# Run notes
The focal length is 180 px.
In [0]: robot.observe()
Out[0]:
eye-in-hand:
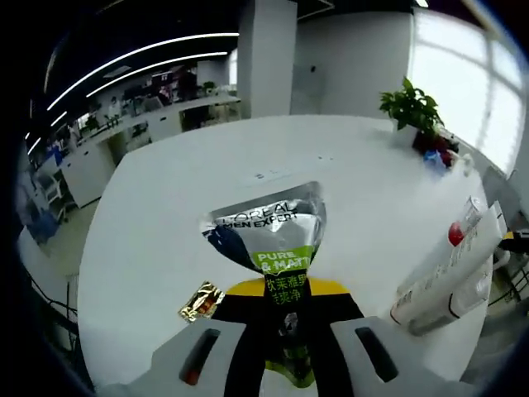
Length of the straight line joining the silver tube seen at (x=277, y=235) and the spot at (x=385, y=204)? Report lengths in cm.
34.4 centimetres
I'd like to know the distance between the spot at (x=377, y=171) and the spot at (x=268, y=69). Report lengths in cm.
242.7 centimetres
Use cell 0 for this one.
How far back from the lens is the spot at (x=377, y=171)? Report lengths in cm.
46.7 centimetres
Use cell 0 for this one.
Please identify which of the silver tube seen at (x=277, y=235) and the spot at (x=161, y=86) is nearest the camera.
The silver tube seen at (x=277, y=235)
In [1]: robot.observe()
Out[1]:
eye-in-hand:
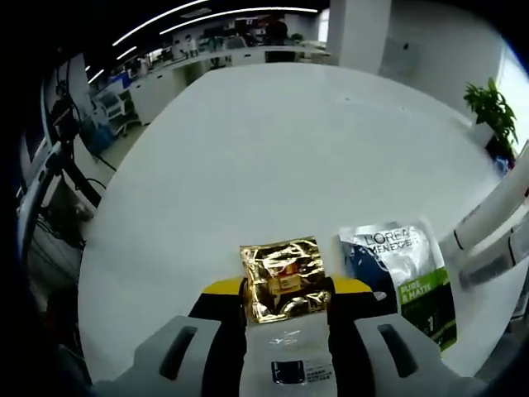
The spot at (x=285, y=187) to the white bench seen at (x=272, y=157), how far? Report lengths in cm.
5.1 centimetres
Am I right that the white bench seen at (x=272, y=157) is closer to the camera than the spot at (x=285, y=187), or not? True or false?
False
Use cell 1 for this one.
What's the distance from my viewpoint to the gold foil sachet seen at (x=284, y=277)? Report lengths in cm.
11.7 centimetres
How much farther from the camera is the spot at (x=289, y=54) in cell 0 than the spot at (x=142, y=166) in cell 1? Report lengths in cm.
171.8 centimetres
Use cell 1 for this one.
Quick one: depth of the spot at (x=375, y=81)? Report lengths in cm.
56.9 centimetres
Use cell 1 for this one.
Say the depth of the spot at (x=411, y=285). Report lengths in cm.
11.1 centimetres
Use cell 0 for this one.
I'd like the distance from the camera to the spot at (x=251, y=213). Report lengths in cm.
10.2 centimetres
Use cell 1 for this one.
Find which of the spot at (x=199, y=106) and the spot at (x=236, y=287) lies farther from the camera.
The spot at (x=199, y=106)
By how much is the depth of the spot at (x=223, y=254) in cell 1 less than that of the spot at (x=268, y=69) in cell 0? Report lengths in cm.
182.9 centimetres
